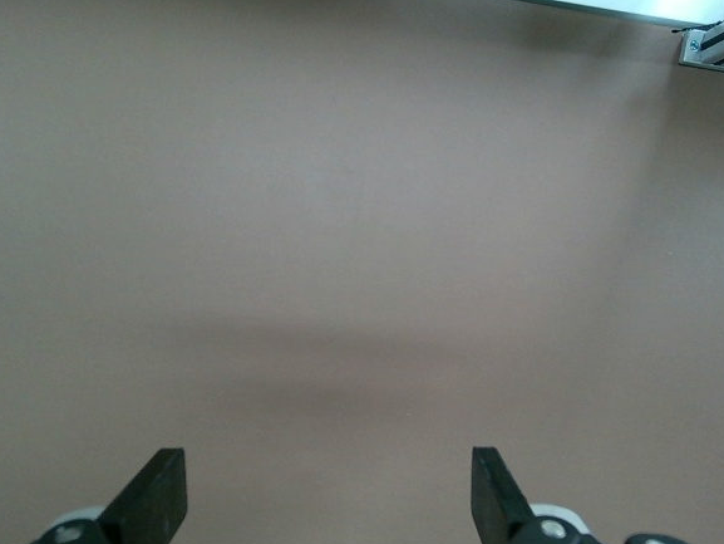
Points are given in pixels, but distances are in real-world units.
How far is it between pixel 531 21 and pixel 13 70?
0.628m

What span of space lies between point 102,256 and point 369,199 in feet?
1.093

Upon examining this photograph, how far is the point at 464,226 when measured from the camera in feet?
2.013

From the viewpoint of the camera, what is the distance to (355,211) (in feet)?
1.979

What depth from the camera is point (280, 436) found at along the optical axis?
61.4 centimetres

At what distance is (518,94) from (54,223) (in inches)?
23.26

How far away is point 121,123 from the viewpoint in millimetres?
578

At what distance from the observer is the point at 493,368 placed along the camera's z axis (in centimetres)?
62.7

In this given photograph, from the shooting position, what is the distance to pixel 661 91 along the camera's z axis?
0.621m

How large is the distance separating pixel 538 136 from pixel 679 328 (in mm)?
317

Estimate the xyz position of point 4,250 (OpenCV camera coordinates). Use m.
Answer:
(-0.431, -0.026, 0.579)

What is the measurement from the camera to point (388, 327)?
61.5 centimetres

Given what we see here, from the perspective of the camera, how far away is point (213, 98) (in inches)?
22.97

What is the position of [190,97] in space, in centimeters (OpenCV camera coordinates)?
(-20.7, -21.0, 58.2)

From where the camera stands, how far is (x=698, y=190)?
631mm

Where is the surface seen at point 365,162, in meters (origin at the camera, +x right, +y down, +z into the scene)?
(0.005, -0.135, 0.600)

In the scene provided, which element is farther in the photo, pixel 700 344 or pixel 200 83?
pixel 700 344

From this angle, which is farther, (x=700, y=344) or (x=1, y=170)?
(x=700, y=344)

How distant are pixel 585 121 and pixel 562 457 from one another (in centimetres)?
43.9

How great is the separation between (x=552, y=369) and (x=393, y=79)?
1.382 ft

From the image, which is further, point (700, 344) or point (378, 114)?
point (700, 344)
